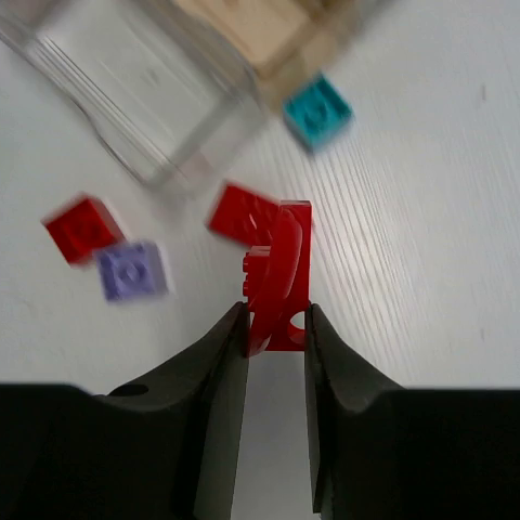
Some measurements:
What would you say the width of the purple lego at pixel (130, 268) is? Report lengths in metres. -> 0.037 m
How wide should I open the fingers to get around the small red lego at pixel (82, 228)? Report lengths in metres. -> 0.037 m
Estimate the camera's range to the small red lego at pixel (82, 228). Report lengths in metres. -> 0.261 m
